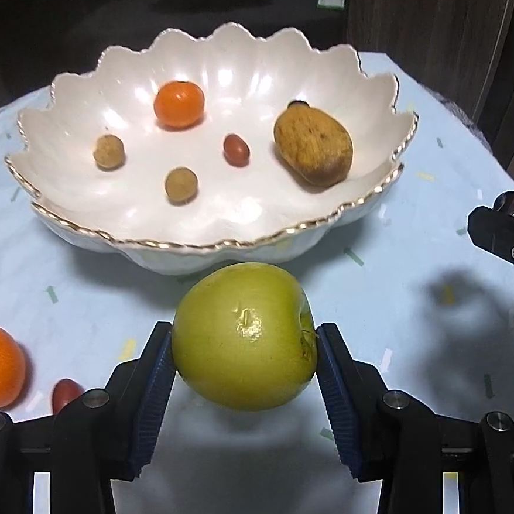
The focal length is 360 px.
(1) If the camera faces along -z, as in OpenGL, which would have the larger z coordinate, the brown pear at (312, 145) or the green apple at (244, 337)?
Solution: the green apple
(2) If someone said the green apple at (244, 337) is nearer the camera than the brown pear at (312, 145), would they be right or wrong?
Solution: right
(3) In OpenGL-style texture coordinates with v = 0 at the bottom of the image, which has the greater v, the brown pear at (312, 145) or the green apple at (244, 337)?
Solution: the brown pear
